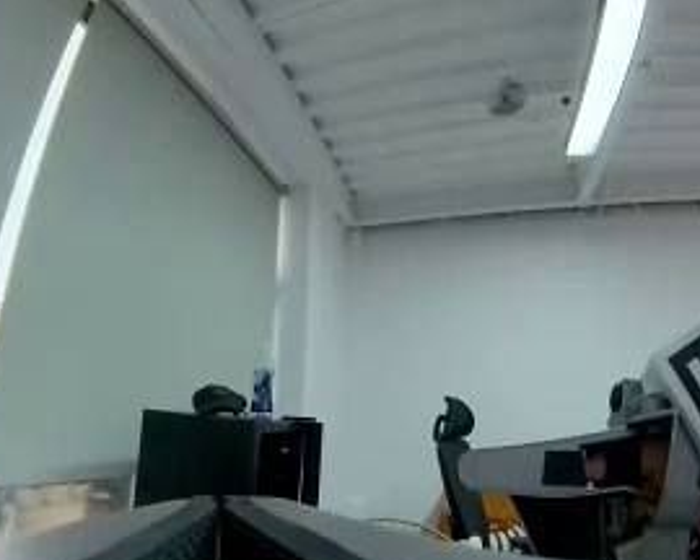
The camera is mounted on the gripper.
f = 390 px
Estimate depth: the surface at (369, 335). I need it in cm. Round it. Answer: Along the camera's viewing axis, the surface at (369, 335) is 332 cm out.
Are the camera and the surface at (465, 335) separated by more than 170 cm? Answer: yes
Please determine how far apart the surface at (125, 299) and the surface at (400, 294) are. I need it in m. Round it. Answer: As the crow flies, the surface at (125, 299) to the surface at (400, 294) is 2.53 m.
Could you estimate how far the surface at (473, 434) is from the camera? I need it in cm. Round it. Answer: Looking through the camera, the surface at (473, 434) is about 294 cm away.
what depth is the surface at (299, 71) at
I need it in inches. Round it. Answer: Measured from the camera, the surface at (299, 71) is 84 in away.
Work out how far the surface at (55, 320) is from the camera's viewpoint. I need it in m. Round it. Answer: The surface at (55, 320) appears at a camera distance of 0.88 m.
